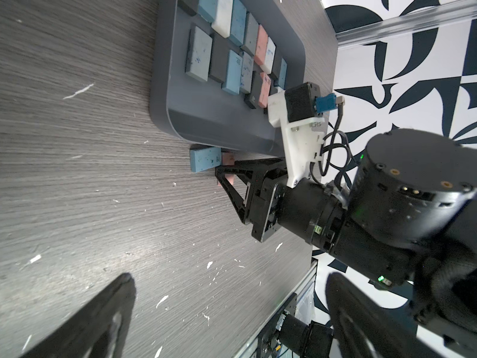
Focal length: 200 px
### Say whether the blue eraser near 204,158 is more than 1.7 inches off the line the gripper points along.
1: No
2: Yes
1: No

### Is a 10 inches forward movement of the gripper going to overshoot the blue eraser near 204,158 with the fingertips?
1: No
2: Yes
2: Yes

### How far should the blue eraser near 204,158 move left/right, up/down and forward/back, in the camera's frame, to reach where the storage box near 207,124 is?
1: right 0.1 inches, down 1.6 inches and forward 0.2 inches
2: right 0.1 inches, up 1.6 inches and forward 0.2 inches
2: right 0.1 inches, up 1.6 inches and forward 0.2 inches

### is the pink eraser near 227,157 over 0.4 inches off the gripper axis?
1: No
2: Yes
2: Yes

